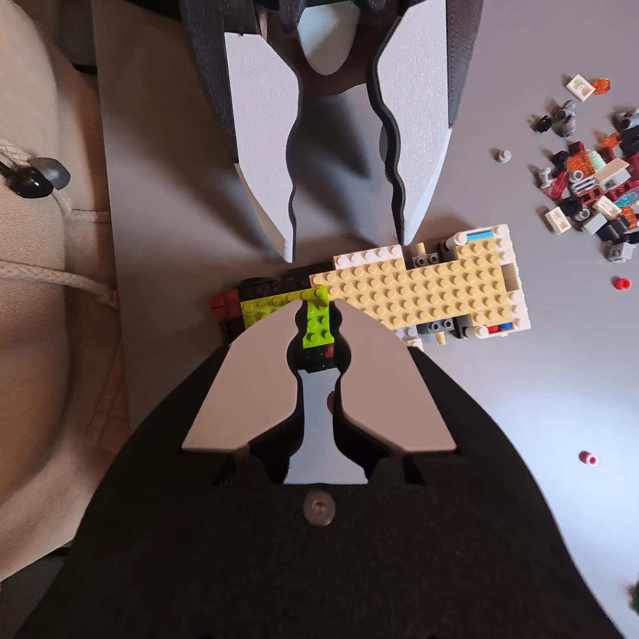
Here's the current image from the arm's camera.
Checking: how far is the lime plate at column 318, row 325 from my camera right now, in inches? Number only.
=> 5.9
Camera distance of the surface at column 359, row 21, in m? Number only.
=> 0.113
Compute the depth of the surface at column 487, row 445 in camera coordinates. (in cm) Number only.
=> 6.4
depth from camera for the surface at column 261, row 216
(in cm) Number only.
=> 13.6
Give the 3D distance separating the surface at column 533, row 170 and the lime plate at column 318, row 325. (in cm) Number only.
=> 18.4
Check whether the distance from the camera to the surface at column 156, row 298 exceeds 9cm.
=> Yes
